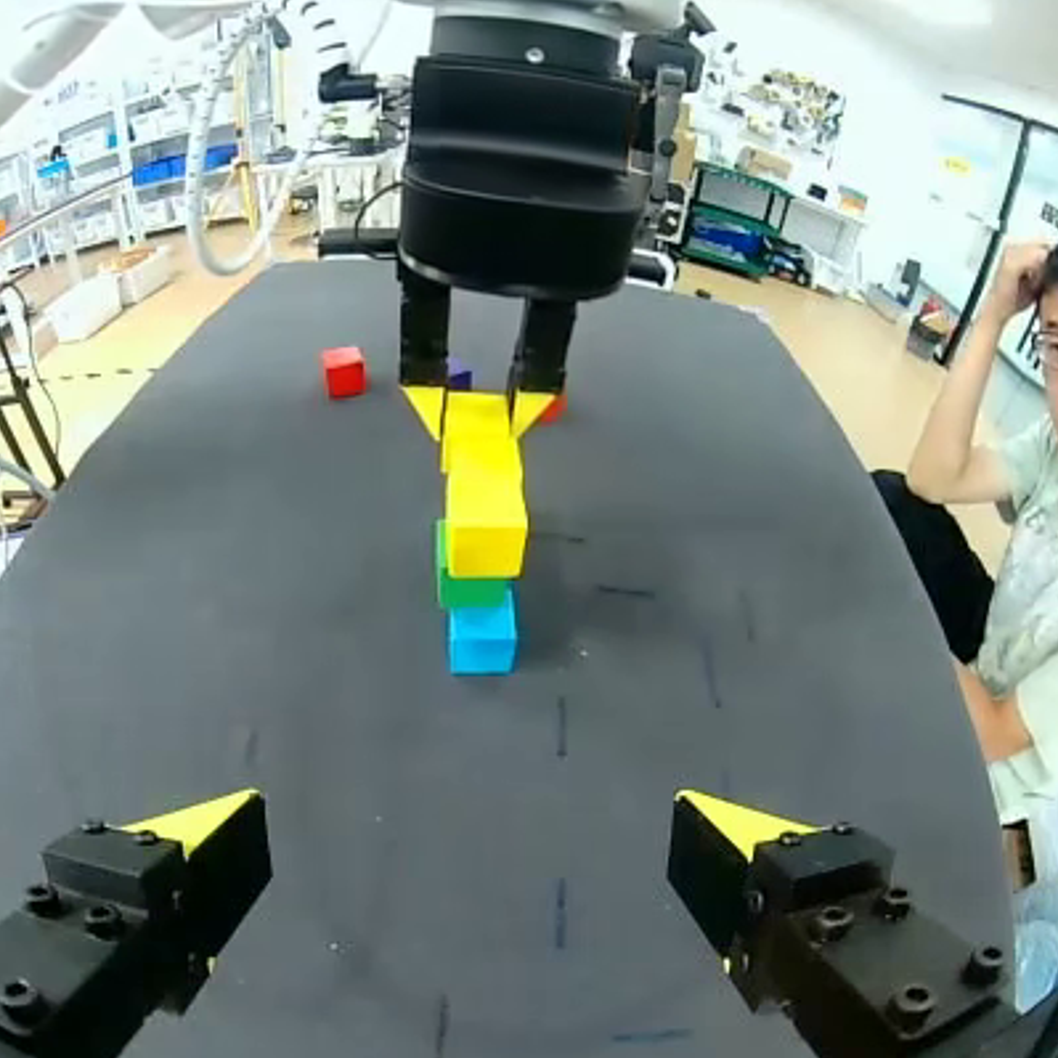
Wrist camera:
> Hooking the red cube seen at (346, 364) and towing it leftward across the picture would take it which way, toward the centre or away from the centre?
Away from the centre
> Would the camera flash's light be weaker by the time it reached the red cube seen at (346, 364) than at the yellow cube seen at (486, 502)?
Yes
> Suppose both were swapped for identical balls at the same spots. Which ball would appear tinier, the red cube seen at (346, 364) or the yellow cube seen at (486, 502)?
The red cube
